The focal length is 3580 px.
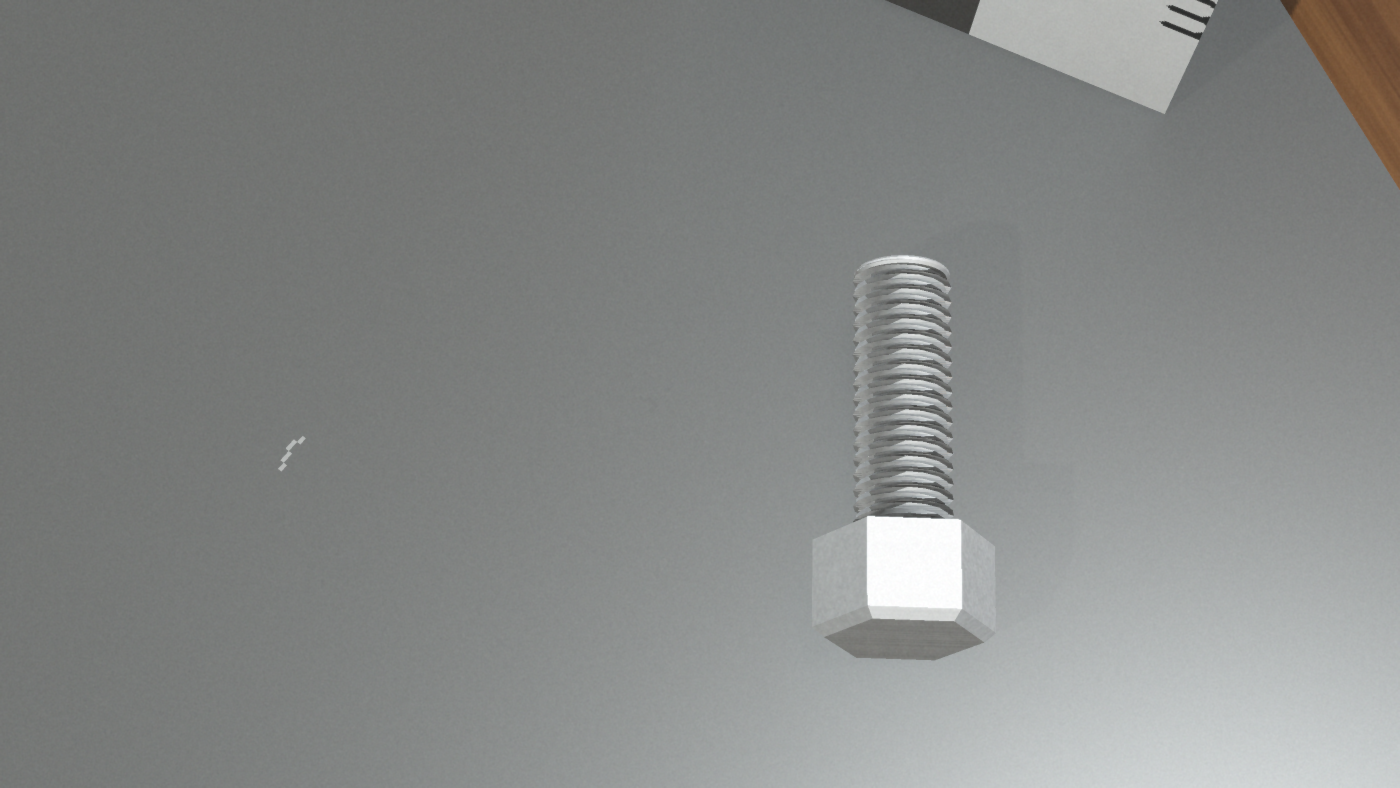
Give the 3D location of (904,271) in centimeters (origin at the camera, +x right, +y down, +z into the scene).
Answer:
(3.3, -1.9, 57.0)

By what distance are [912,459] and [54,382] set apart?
138 mm

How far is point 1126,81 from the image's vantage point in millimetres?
599

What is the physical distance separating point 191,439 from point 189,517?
0.013 meters

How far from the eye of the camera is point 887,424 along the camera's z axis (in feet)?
1.843

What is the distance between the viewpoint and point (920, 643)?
1.830ft

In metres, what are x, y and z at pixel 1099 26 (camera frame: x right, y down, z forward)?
(0.065, -0.060, 0.586)

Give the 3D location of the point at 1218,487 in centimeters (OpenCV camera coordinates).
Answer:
(8.4, 1.5, 58.2)

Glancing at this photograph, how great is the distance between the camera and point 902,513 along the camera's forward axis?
557 millimetres

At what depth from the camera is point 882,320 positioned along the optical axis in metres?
0.567

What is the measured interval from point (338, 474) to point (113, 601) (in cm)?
4.1

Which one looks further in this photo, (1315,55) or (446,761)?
(1315,55)

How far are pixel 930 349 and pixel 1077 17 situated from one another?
0.063 m

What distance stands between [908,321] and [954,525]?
3.7cm

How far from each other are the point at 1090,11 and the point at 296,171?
5.22 inches

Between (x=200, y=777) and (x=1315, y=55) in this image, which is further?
(x=1315, y=55)

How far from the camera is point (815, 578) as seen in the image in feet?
1.830

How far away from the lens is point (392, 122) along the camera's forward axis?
0.593 m

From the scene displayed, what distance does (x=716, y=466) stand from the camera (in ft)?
1.893

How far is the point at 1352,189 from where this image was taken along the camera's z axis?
1.976ft
